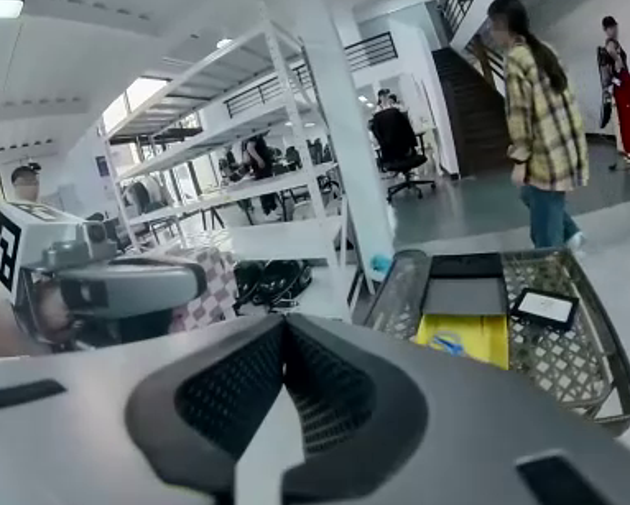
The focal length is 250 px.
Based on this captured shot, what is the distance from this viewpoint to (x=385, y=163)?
295.1 cm

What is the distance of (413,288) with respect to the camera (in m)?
0.813

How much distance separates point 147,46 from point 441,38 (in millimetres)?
7704

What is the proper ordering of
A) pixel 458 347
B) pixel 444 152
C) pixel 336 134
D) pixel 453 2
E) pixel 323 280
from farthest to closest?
pixel 453 2
pixel 444 152
pixel 323 280
pixel 336 134
pixel 458 347

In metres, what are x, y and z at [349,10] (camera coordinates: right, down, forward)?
(1.159, -6.575, 4.843)

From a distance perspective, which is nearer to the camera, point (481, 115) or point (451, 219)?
point (451, 219)

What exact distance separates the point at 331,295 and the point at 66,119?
4392mm

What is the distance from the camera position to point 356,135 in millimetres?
1496

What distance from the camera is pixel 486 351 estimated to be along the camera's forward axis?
492mm

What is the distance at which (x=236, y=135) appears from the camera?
66.54 inches

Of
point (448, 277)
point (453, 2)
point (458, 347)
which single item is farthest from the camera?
point (453, 2)

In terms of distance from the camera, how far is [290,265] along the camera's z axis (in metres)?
1.906

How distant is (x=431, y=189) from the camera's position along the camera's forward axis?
2.965 metres

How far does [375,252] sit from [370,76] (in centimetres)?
624.5

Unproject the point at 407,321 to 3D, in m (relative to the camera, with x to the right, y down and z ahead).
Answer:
(0.256, 0.198, 0.696)

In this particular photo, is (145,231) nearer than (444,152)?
No

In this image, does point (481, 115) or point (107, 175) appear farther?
point (107, 175)

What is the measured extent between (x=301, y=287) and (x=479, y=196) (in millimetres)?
1976

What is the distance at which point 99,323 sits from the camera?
16.3 cm

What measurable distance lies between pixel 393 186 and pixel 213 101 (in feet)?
7.933

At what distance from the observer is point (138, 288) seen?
0.483 feet

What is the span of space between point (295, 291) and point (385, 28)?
310.81 inches

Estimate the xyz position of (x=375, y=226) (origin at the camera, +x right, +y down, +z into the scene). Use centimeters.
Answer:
(43.3, -17.8, 175.0)
